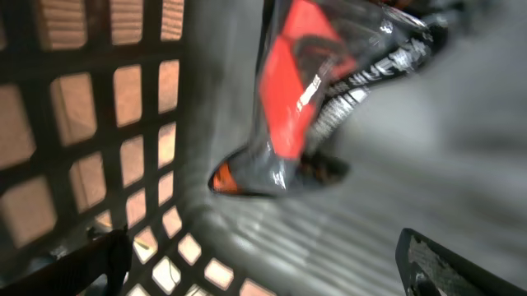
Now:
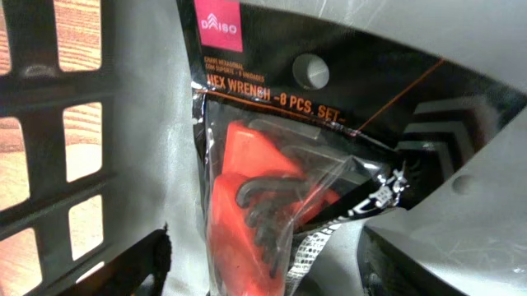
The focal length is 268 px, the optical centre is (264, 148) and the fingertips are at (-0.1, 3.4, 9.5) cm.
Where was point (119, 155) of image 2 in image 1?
[193, 33]
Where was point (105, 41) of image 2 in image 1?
out of view
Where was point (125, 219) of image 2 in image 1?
[192, 97]
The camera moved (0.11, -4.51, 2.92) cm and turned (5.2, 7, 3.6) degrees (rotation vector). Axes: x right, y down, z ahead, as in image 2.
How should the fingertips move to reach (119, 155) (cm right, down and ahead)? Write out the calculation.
Same point in image 1: (193, 33)
Lens distortion: small
With the camera's turn undone = (193, 33) rotated by (-5.2, -7, -3.6) degrees = (153, 62)
Disparity in y = 62 − 155 = -93 px
Pixels from centre = 62 − 148 = -86 px
Depth = (focal length × move down − pixels from centre × move ahead) ÷ disparity = (268 × (-4.51) − (-86) × 2.92) ÷ (-93) = (-1208.68 − (-251.12)) ÷ (-93) = -957.56 ÷ (-93) = 10.3 cm
Right of the camera = (x − centre x) × depth ÷ focal length = (119 − 264) × 10.3 ÷ 268 = -5.6 cm
Down from the camera = (y − centre y) × depth ÷ focal length = (155 − 148) × 10.3 ÷ 268 = 0.3 cm
From the fingertips = (right, down, depth) − fingertips = (-5.6, 0.3, 10.3) − (-0.1, 3.4, 9.5) = (-5.5, -3.1, 0.8) cm
Would closing now pinch that exact spot? no
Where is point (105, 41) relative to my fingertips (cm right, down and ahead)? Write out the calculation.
Same point in image 1: out of view, so can't triangulate
Depth ≈ 8.4 cm
Right of the camera = (x − centre x) × depth ÷ focal length = (105 − 264) × 8.4 ÷ 268 = -5.0 cm
Down from the camera = (y − centre y) × depth ÷ focal length = (41 − 148) × 8.4 ÷ 268 = -3.4 cm
From the fingertips = (right, down, depth) − fingertips = (-5.0, -3.4, 8.4) − (-0.1, 3.4, 9.5) = (-4.9, -6.8, -1.1) cm
Would closing now pinch that exact spot? no
